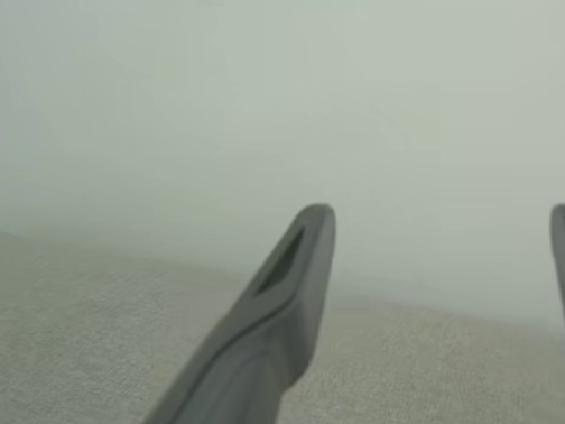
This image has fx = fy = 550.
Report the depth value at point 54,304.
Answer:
~21.5 in
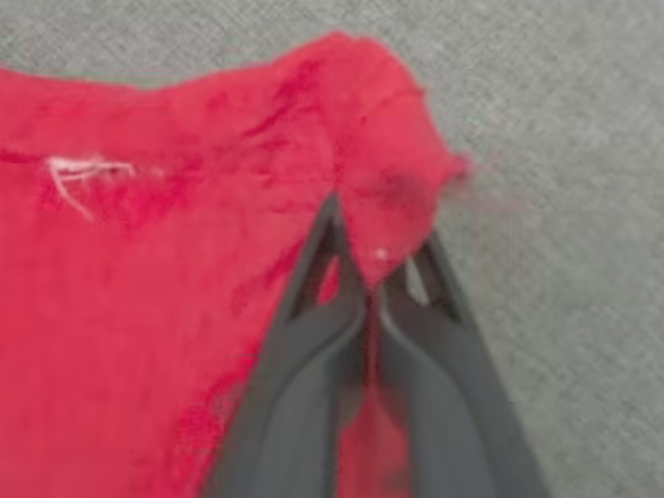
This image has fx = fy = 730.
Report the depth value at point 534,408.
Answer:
~6.7 in
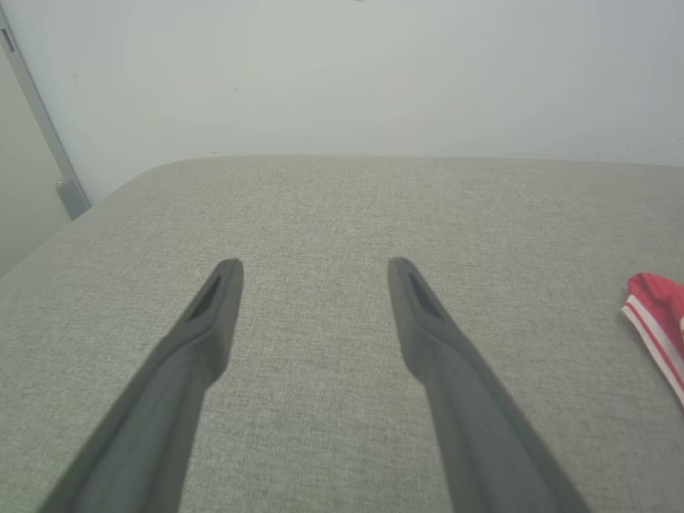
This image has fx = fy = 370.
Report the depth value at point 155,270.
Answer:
~11.2 in
